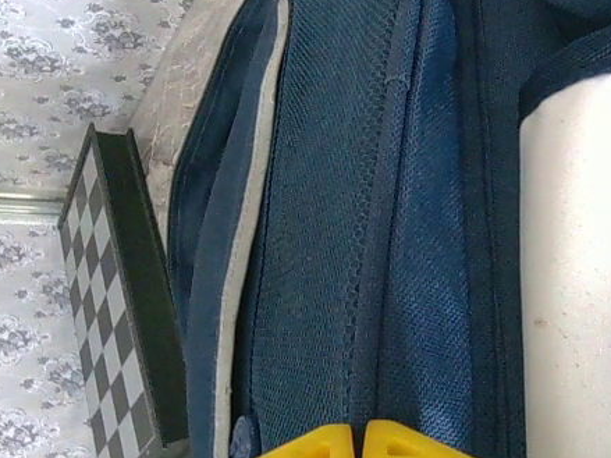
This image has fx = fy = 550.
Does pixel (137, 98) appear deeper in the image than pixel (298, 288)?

yes

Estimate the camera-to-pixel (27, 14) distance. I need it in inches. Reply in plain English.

I'd estimate 19.3 inches.

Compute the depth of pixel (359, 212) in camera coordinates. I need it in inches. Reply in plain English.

Pixel (359, 212) sits about 4.1 inches away.

